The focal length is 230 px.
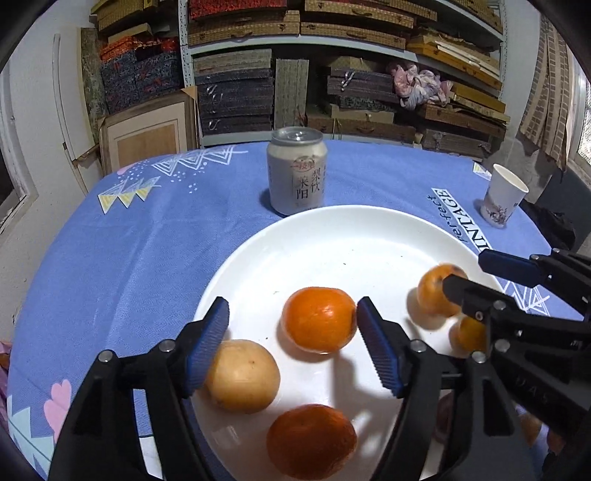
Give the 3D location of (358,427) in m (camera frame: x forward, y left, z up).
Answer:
(0.105, -0.042, -0.117)

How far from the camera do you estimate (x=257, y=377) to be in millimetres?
103

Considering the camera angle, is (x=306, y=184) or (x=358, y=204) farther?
(x=358, y=204)

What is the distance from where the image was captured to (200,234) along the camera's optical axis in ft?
0.779

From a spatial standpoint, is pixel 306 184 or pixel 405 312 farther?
pixel 306 184

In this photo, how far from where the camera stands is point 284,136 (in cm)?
21.6

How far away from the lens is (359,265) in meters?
0.201

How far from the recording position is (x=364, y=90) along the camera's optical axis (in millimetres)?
919

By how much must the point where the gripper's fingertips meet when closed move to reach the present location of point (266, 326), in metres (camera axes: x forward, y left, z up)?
(0.028, 0.018, -0.026)

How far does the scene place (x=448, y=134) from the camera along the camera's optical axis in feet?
3.119

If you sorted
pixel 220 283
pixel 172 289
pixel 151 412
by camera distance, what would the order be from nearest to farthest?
pixel 151 412 < pixel 220 283 < pixel 172 289

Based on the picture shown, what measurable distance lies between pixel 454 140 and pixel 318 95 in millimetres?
831

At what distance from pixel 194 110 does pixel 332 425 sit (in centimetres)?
122.2

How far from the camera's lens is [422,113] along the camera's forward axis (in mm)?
882

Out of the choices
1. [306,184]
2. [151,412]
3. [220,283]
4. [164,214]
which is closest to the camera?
[151,412]

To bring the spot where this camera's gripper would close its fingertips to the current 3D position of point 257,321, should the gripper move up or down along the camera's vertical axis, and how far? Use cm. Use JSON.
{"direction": "down", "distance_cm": 2.2}

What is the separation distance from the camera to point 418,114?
2.994ft

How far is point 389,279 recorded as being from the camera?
189mm

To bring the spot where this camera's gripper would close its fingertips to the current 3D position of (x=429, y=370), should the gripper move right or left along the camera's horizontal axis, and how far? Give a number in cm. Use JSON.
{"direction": "right", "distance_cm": 4.7}

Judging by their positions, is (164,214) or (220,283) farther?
(164,214)

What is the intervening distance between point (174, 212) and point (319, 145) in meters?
0.197

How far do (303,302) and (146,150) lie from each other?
4.058 ft

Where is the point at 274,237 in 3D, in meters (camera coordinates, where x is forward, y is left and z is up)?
(0.190, 0.015, 0.005)

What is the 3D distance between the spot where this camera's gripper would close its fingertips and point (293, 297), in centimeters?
0.4

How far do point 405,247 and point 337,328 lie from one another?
129 mm

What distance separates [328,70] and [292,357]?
1213mm

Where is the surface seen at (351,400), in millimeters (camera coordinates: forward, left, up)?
(119, -39, -103)
